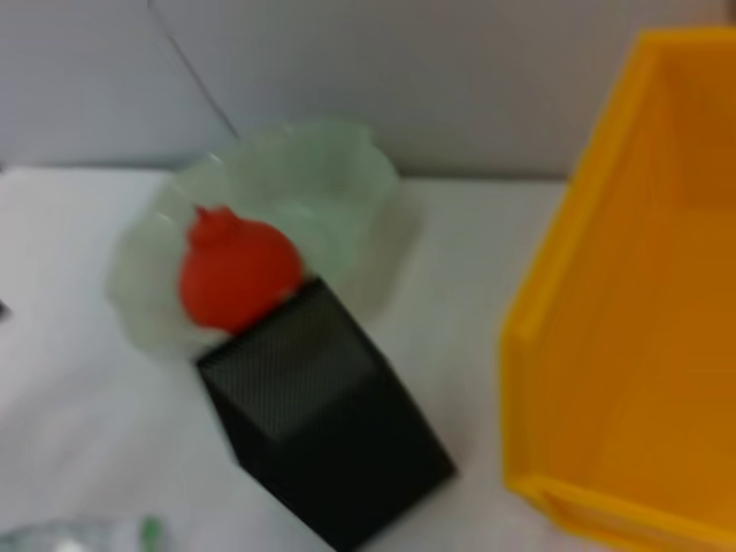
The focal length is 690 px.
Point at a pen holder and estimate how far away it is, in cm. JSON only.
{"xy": [322, 426], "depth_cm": 28.2}
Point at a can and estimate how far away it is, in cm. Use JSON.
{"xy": [645, 345], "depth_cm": 36.1}
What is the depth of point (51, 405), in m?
0.515
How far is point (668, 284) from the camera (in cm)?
37.9
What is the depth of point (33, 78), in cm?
67.1
